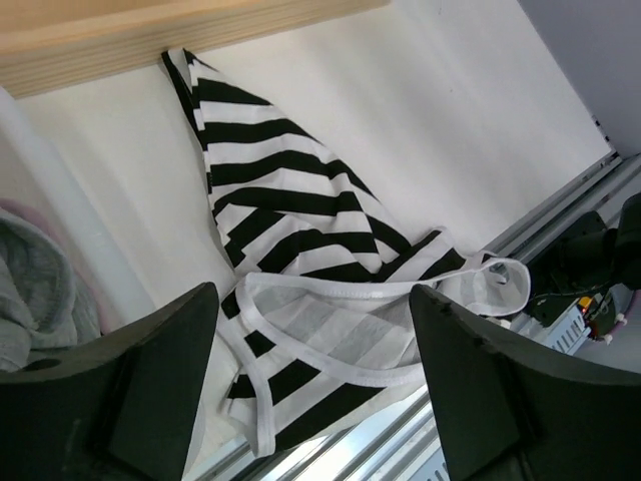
The gripper needs to line up with the grey garment seen at [47, 306]; what side-to-side move does that take? A rough figure will do. Reply in plain English.
I'd say 135 mm left.
If the hand keeps moving straight where it points, how far until the fingertips are level with the grey garment seen at [47, 306]? A rough figure will do. Reply in plain English.
Approximately 19 mm.
How far is the striped black-and-white garment seen at [316, 330] from my fingertips? A rough figure will do. Reply in plain English.
About 162 mm from the striped black-and-white garment seen at [316, 330].
